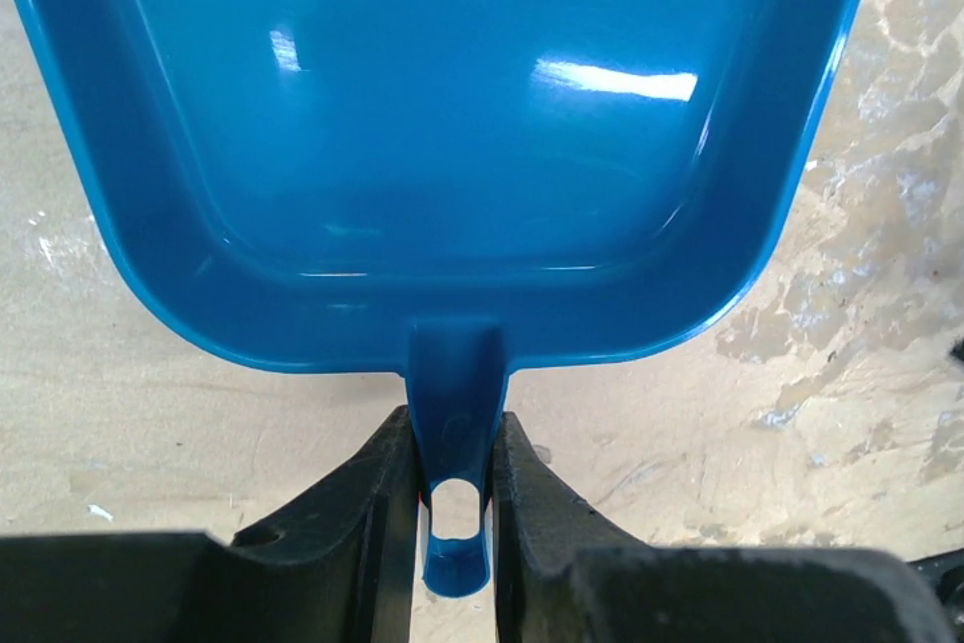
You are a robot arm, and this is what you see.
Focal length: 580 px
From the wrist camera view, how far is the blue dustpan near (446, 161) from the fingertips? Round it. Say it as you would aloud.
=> six centimetres
